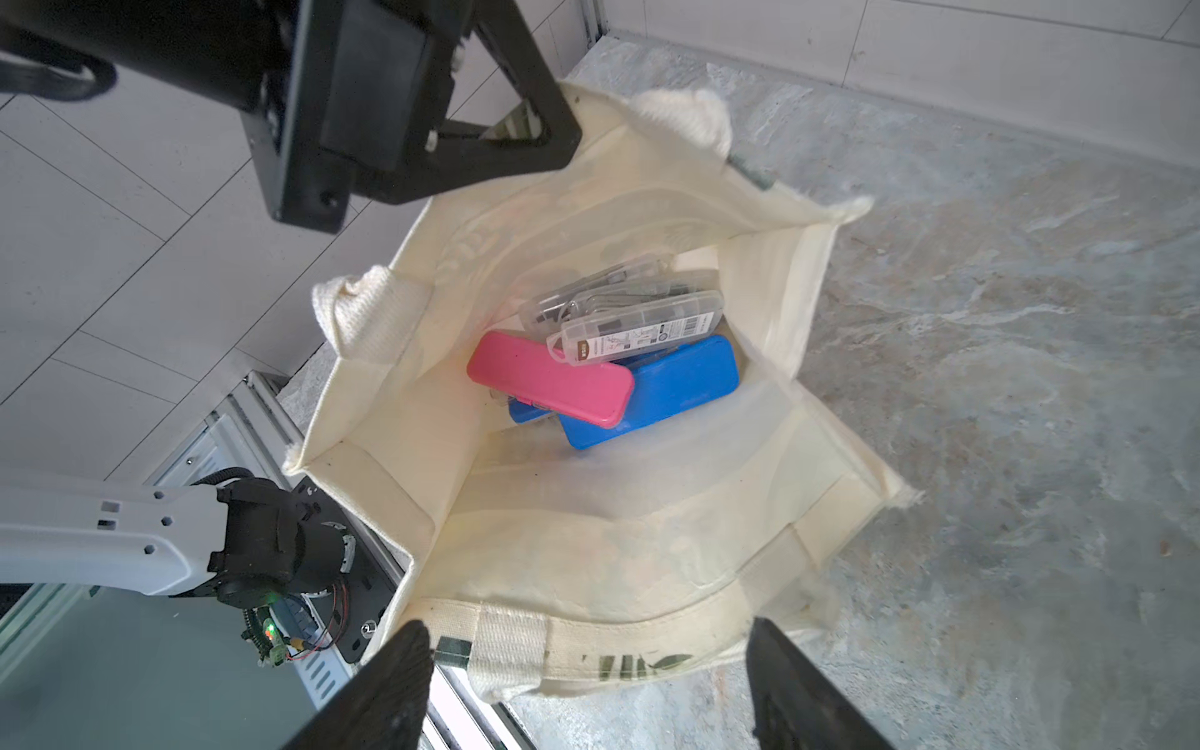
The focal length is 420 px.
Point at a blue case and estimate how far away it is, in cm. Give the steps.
Pixel: (675, 389)
Endpoints: (636, 358), (660, 421)
Size in the image = sqrt((660 - 636)^2 + (421 - 358)^2) = 67 px
True size ≈ 4.4 cm
Depth = focal length * true size / size in the image = 420 * 4.4 / 67 = 27.6 cm
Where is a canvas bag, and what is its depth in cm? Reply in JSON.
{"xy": [616, 532], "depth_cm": 27.3}
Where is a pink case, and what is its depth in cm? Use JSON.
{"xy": [548, 375], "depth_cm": 27.7}
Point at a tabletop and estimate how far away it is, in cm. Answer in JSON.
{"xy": [1007, 325], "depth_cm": 36.7}
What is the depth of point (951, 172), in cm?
43.2
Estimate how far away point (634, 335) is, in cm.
27.0
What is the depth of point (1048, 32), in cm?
38.7
